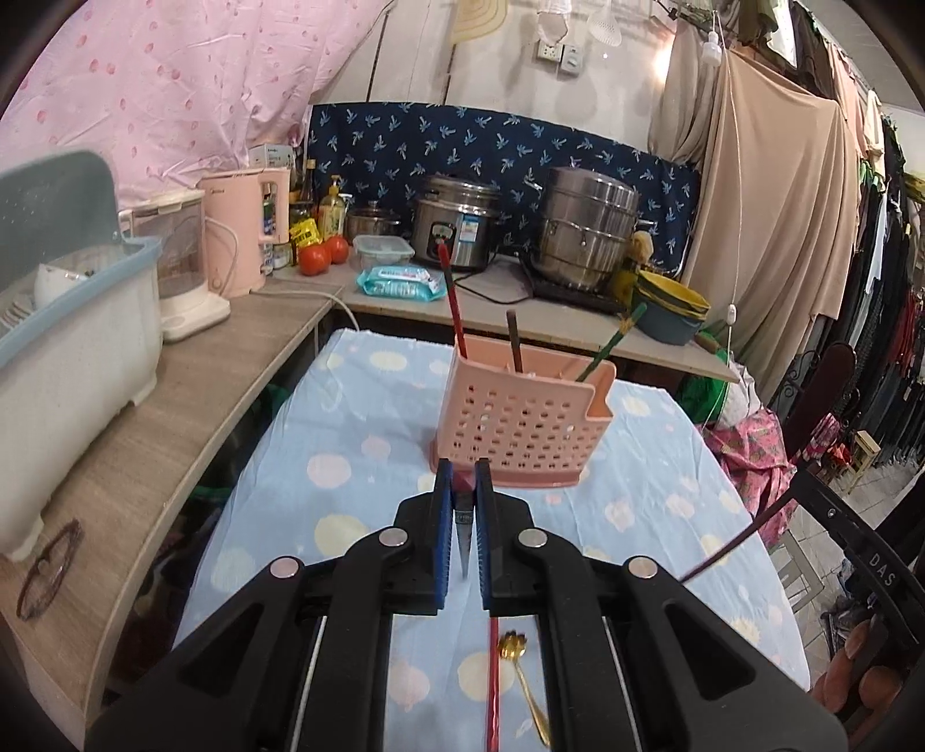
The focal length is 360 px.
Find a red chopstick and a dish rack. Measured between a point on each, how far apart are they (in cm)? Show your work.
Red chopstick: at (492, 627), depth ≈ 24.8 cm
Dish rack: at (537, 424), depth ≈ 35.1 cm
Gap in the image plane ≈ 17.4 cm
Depth gap = 35.1 - 24.8 = 10.3 cm
Total distance = sqrt(gap in the image plane^2 + depth gap^2) = sqrt(17.4^2 + 10.3^2) = 20.2 cm
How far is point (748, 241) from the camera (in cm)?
95.1
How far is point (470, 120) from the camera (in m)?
0.963
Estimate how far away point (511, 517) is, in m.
0.087
